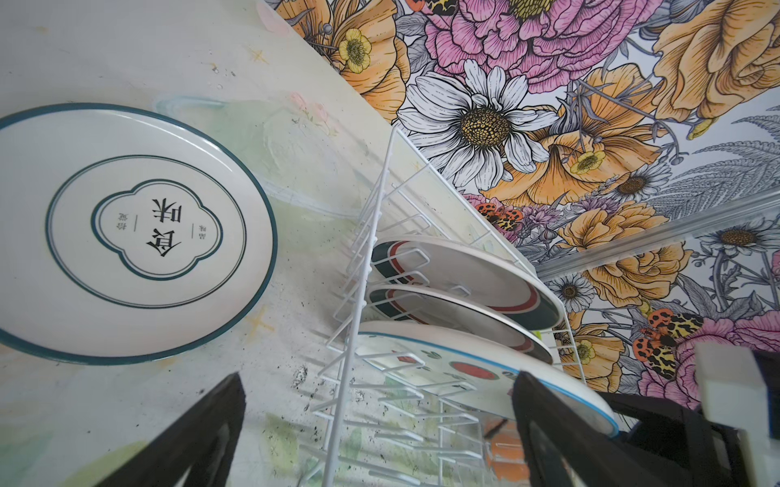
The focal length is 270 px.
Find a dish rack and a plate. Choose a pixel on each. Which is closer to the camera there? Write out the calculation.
Dish rack: at (394, 201), depth ≈ 45.7 cm
Plate: at (139, 247), depth ≈ 19.5 cm
Compare the depths: 19.5 < 45.7
Closer: plate
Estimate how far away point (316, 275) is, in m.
0.296
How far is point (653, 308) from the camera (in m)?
0.697
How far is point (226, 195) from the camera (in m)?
0.251
